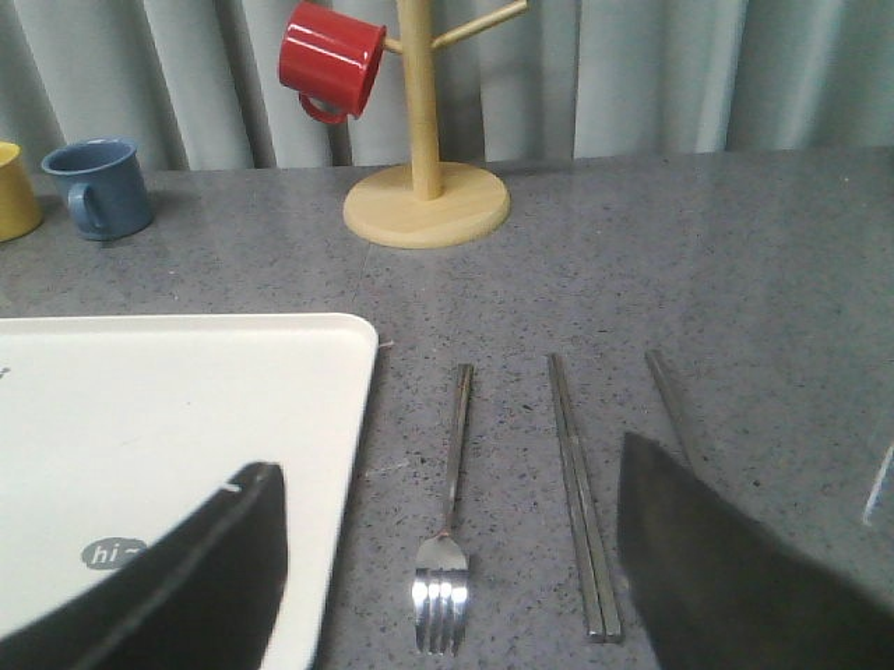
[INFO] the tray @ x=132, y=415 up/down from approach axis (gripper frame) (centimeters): down 13.0
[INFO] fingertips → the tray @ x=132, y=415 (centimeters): 35.7
